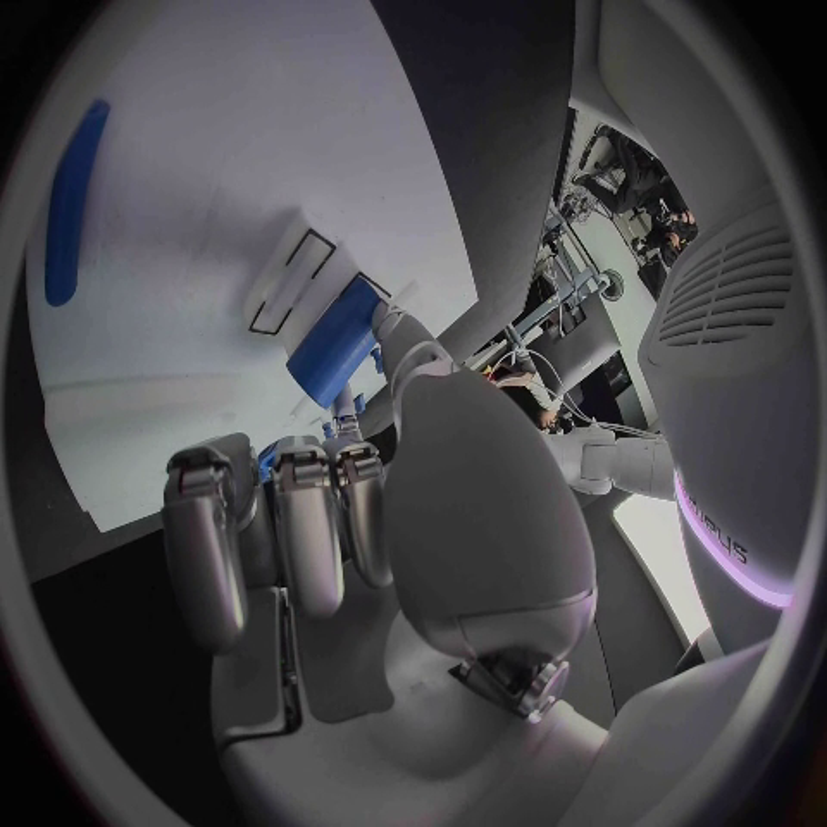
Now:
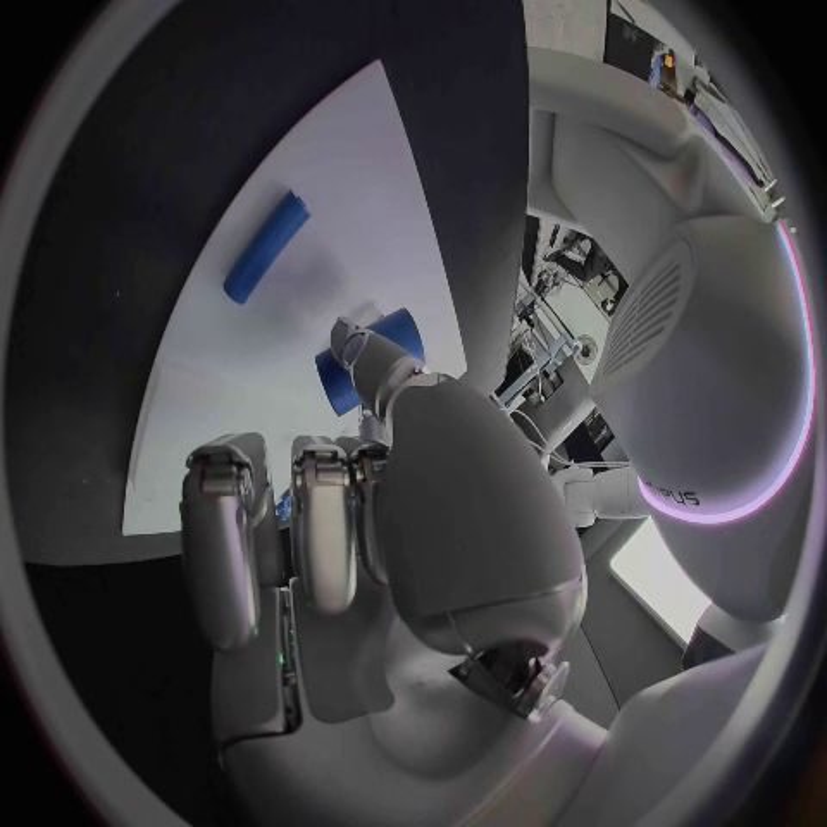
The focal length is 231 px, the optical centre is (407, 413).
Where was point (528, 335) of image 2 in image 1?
[550, 261]
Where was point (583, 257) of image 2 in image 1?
[615, 187]
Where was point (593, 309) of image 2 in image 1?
[622, 244]
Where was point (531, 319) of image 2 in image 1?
[555, 245]
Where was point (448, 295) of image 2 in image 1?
[446, 195]
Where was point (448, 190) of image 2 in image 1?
out of view
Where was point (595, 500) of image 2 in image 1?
[614, 468]
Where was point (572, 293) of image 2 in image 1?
[601, 224]
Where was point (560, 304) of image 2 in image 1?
[587, 233]
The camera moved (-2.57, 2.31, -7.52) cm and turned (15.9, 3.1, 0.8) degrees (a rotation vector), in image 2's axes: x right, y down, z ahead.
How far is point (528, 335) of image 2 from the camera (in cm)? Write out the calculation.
In image 1: (550, 261)
Lens distortion: too large to triangulate
Estimated depth: about 154.0 cm
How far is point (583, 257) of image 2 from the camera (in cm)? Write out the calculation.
In image 1: (615, 187)
Lens distortion: too large to triangulate
Estimated depth: about 157.1 cm
